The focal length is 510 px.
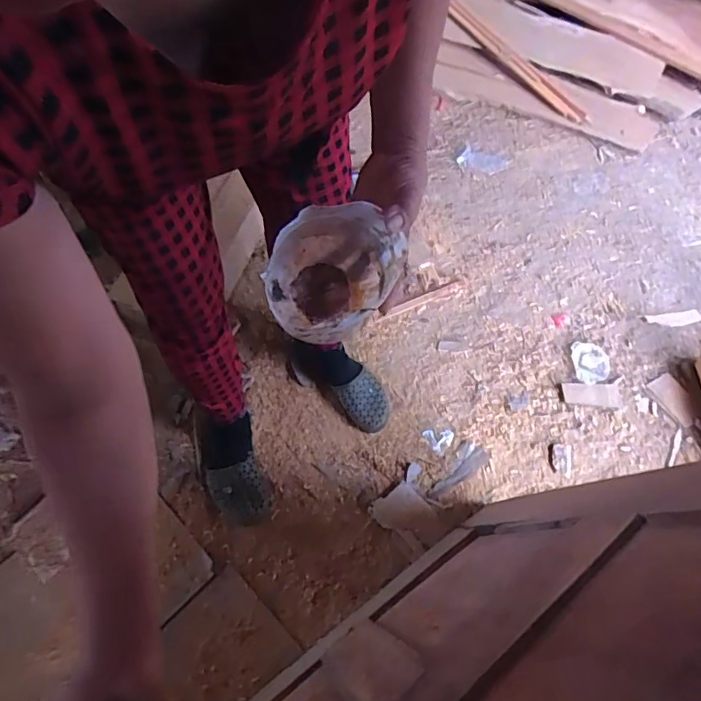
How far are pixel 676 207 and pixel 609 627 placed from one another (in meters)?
1.376

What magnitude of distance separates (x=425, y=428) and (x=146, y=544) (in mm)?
706

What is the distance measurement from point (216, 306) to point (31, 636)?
631mm

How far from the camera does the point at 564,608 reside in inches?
15.78

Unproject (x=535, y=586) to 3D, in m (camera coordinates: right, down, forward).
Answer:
(0.168, 0.215, 0.468)

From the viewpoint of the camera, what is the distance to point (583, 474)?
0.991 m

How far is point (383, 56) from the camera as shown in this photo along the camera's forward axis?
1.106 ft

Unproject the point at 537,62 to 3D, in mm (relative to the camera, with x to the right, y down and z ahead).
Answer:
(591, -909, 1625)

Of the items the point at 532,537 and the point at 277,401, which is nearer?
the point at 532,537

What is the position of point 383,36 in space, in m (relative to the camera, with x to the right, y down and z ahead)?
(0.021, -0.195, 0.321)

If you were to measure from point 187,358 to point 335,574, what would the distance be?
0.456m

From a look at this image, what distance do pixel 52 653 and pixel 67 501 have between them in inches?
26.64

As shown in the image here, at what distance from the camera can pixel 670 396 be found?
3.499 ft

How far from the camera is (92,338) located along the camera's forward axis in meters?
0.338

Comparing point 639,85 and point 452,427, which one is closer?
point 452,427

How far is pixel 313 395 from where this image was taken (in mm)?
1070

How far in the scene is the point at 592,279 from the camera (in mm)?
1233

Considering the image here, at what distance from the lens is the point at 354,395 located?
1016 millimetres

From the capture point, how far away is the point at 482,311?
118.0 cm

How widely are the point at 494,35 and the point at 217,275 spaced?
1473 millimetres

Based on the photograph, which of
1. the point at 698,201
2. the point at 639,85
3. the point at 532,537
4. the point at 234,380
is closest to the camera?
the point at 532,537

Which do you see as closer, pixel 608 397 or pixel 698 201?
pixel 608 397

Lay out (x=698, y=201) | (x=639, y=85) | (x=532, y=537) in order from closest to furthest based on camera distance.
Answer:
(x=532, y=537)
(x=698, y=201)
(x=639, y=85)
